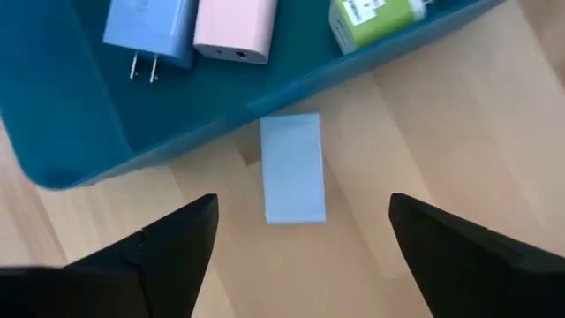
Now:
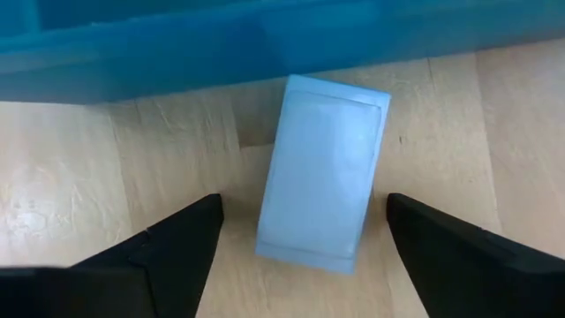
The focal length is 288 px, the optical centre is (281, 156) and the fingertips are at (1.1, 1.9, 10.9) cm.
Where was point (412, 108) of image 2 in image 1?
[341, 114]
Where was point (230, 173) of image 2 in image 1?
[245, 182]
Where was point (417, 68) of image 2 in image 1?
[338, 90]
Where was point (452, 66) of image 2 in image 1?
[359, 82]
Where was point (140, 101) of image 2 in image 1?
[185, 154]
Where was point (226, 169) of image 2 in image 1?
[242, 180]
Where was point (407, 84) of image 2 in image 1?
[333, 100]
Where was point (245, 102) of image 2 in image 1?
[242, 139]
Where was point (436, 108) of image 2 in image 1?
[356, 110]
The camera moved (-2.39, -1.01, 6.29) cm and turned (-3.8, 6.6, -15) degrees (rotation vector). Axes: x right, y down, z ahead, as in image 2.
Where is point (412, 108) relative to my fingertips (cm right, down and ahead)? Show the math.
Match in image 1: (341, 114)
Lens distortion: small
Corrected for the turn = (341, 114) rotated by (3.8, -6.6, 15) degrees = (319, 108)
Disparity in x = 319 - 412 = -93 px
Pixels from centre = 319 - 281 = 38 px
Depth = (focal length × move right - pixels from centre × move ahead) / disparity = (288 × (-2.39) - 38 × 6.29) / (-93) = (-688.32 - 239.02) / (-93) = -927.34 / (-93) = 10.0 cm
Right of the camera = (x - centre x) × depth / focal length = (412 - 281) × 10.0 / 288 = 4.5 cm
Down from the camera = (y - centre y) × depth / focal length = (108 - 156) × 10.0 / 288 = -1.7 cm
From the fingertips = (right, down, depth) - fingertips = (4.5, -1.7, 10.0) - (1.1, 1.9, 10.9) = (3.4, -3.6, -0.9) cm
Between the fingers? no
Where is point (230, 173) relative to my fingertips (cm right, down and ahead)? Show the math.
Match in image 1: (245, 182)
Lens distortion: small
Corrected for the turn = (245, 182) rotated by (3.8, -6.6, 15) degrees = (208, 149)
Disparity in y = 149 - 173 = -24 px
Pixels from centre = 149 - 156 = -7 px
Depth = (focal length × move down - pixels from centre × move ahead) / disparity = (288 × (-1.01) - (-7) × 6.29) / (-24) = (-290.88 - (-44.03)) / (-24) = -246.85 / (-24) = 10.3 cm
Right of the camera = (x - centre x) × depth / focal length = (230 - 281) × 10.3 / 288 = -1.8 cm
Down from the camera = (y - centre y) × depth / focal length = (173 - 156) × 10.3 / 288 = 0.6 cm
From the fingertips = (right, down, depth) - fingertips = (-1.8, 0.6, 10.3) - (1.1, 1.9, 10.9) = (-2.9, -1.3, -0.6) cm
Between the fingers? maybe
